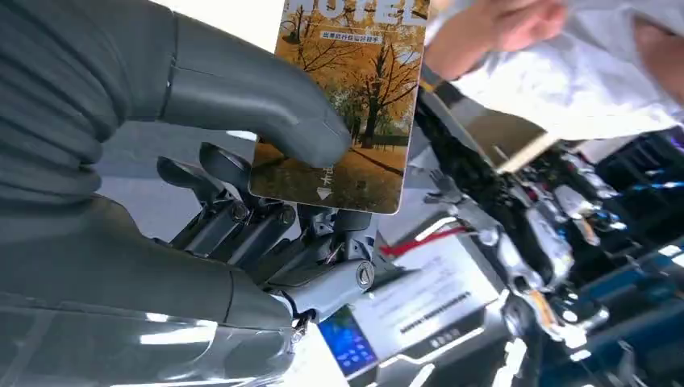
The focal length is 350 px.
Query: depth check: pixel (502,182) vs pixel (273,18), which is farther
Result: pixel (502,182)
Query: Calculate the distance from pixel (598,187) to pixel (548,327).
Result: 2.30 meters
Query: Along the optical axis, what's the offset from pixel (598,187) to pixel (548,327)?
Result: -1.61 meters
